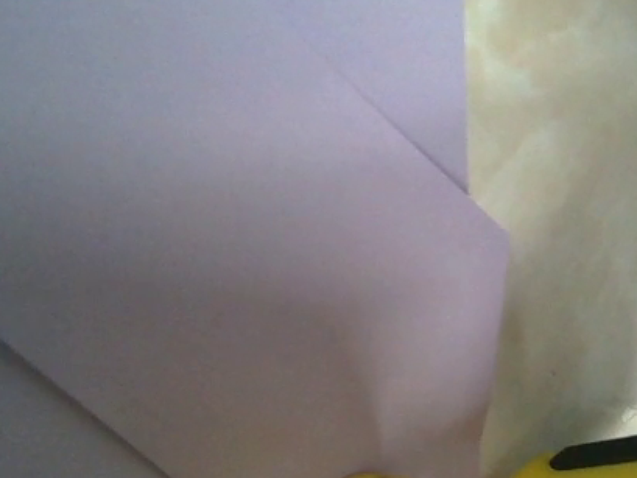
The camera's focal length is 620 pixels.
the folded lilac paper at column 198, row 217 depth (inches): 2.5
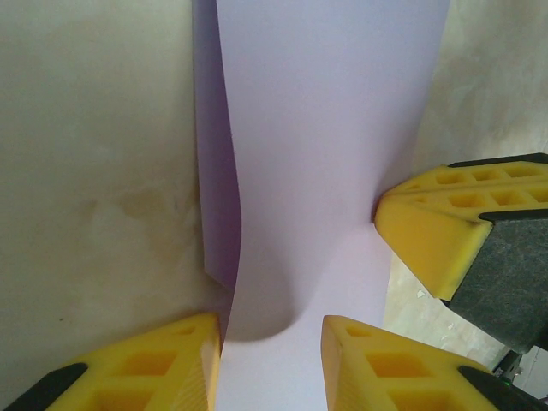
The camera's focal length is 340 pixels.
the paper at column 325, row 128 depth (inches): 4.2
